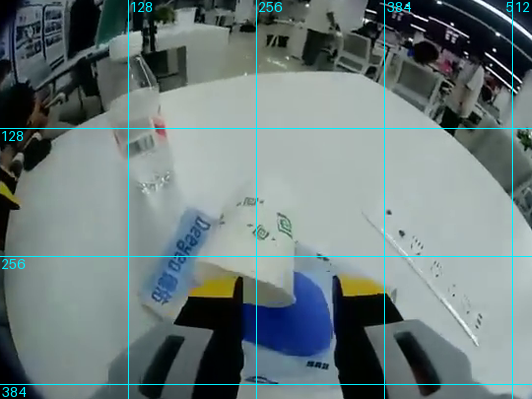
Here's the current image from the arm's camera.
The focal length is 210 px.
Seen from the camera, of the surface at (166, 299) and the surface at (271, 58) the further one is the surface at (271, 58).
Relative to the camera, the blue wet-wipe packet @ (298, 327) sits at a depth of 0.14 metres.
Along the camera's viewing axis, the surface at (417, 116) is 0.49 metres out.
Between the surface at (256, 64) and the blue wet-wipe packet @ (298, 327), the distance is 3.56 metres.
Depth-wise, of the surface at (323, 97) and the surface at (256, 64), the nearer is the surface at (323, 97).
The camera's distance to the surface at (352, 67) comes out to 2.03 metres.
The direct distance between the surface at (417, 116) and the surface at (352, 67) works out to 2.13 metres.
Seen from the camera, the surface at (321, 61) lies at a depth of 2.75 metres.
